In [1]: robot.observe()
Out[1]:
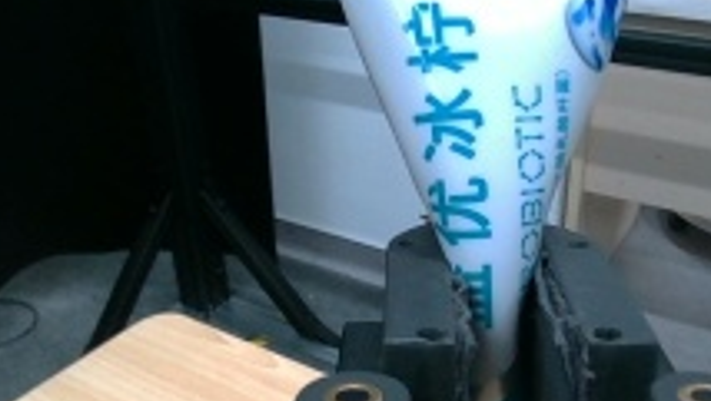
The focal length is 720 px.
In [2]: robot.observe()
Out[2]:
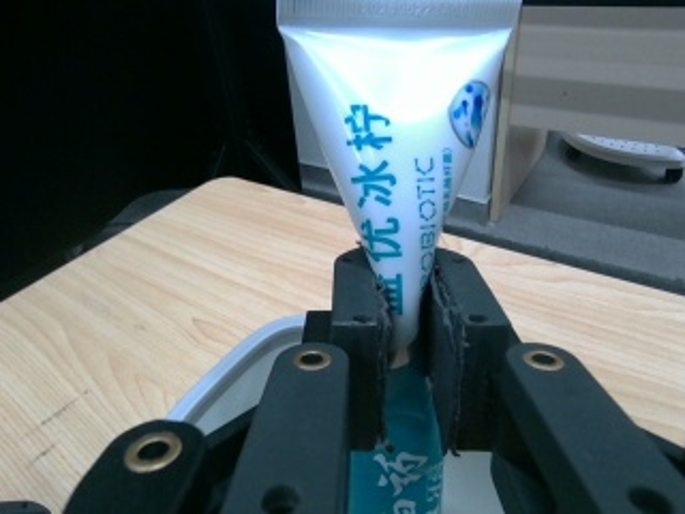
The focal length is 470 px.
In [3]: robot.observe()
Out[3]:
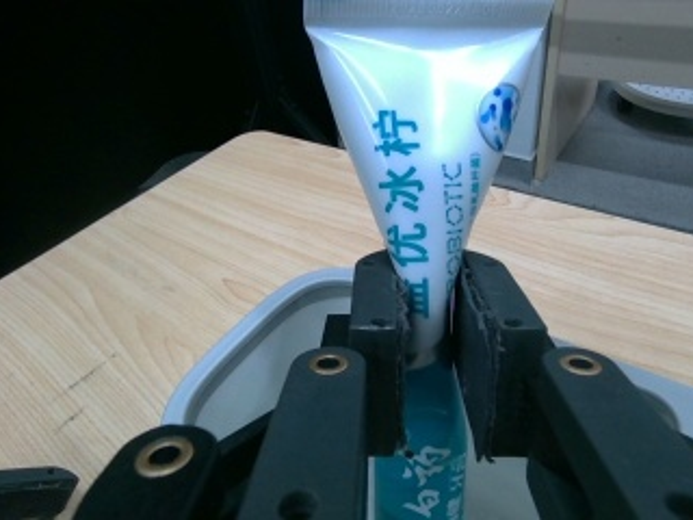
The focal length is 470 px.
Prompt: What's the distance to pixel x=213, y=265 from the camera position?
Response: From the viewpoint of this photo, pixel x=213, y=265 is 0.35 meters away.

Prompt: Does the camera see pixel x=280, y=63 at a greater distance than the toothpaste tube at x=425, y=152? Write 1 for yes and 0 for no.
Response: 1

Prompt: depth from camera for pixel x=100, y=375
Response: The distance from the camera to pixel x=100, y=375 is 0.29 meters.

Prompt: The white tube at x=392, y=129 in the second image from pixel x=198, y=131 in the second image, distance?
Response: The distance of the white tube at x=392, y=129 in the second image from pixel x=198, y=131 in the second image is about 1.70 meters.

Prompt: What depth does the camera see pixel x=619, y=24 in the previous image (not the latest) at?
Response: Looking through the camera, pixel x=619, y=24 in the previous image (not the latest) is about 1.03 meters away.

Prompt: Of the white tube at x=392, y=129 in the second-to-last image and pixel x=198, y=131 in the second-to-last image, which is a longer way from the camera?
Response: Of the pair the white tube at x=392, y=129 in the second-to-last image and pixel x=198, y=131 in the second-to-last image, the one farther out is pixel x=198, y=131 in the second-to-last image.

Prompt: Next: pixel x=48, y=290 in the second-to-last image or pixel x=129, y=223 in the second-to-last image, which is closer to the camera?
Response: Of pixel x=48, y=290 in the second-to-last image and pixel x=129, y=223 in the second-to-last image, the camera is closer to pixel x=48, y=290 in the second-to-last image.

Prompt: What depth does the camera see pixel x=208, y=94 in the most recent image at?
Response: The scene depth at pixel x=208, y=94 in the most recent image is 1.57 meters.

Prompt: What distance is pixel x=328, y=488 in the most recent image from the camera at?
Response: From the lens, pixel x=328, y=488 in the most recent image is about 0.05 meters away.

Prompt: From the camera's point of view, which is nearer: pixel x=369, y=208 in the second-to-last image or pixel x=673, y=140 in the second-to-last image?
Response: Checking pixel x=369, y=208 in the second-to-last image against pixel x=673, y=140 in the second-to-last image, the one with less depth is pixel x=369, y=208 in the second-to-last image.

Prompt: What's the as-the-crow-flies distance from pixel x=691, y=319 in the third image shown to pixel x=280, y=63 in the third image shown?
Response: The actual distance between pixel x=691, y=319 in the third image shown and pixel x=280, y=63 in the third image shown is close to 1.35 meters.

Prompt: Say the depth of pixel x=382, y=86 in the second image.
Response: Pixel x=382, y=86 in the second image lies at roughly 0.08 meters from the camera.

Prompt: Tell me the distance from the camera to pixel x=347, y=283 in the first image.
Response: Pixel x=347, y=283 in the first image has a depth from the camera of 1.78 meters.

